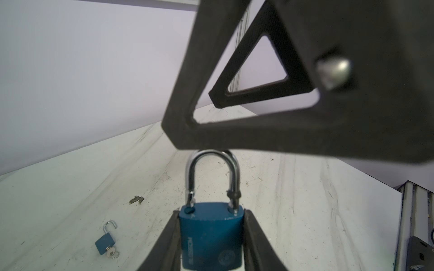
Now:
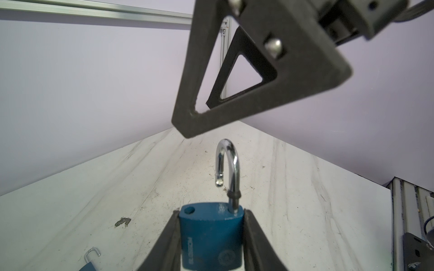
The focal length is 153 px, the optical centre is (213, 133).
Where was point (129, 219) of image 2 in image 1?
[143, 198]
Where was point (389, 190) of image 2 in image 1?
[400, 193]
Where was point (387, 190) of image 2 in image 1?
[398, 193]
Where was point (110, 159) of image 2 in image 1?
[124, 140]
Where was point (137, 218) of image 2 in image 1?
[150, 198]
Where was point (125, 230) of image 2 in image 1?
[139, 208]
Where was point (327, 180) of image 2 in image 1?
[337, 178]
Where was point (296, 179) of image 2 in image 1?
[304, 174]
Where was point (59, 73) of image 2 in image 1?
[78, 53]
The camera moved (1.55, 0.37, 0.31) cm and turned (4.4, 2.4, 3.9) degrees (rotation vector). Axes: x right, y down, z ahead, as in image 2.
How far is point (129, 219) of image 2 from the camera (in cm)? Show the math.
In image 1: (143, 198)
Lens distortion: small, but non-square pixels can throw off triangulation
Estimated depth ≈ 34.6 cm
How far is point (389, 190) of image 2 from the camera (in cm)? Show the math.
In image 1: (400, 193)
Lens distortion: small
Corrected for the turn = (400, 193) rotated by (-4.4, -2.4, -3.9) degrees = (394, 191)
Shift in x = 394 − 389 = 5 px, too small to triangulate
Estimated depth ≈ 43.9 cm
